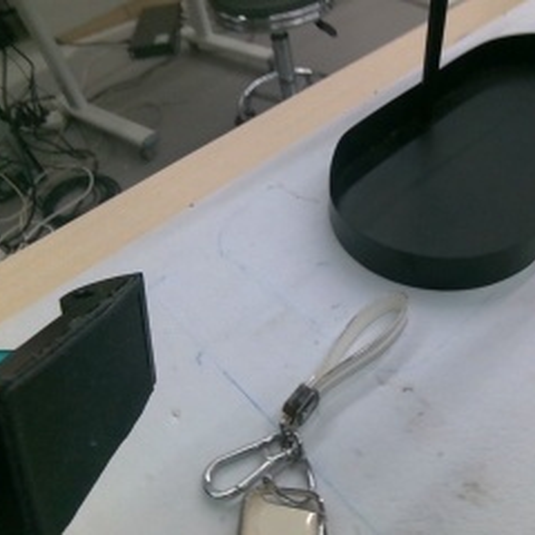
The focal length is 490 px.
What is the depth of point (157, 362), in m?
0.28
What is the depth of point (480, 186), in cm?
34.6
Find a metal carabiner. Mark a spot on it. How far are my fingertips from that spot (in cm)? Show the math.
Where the fingertips would meet: at (373, 299), depth ≈ 11.4 cm
Metal carabiner: at (284, 440), depth ≈ 23.2 cm
Forward = object depth − fingertip depth = 23.2 − 11.4 = 11.8 cm
Right of the fingertips ≈ -3.3 cm
Down from the fingertips ≈ 7.5 cm
Straight-line distance = √(forward² + right² + down²) = √(11.8² + (-3.3)² + 7.5²) = 14.4 cm
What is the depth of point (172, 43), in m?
2.05
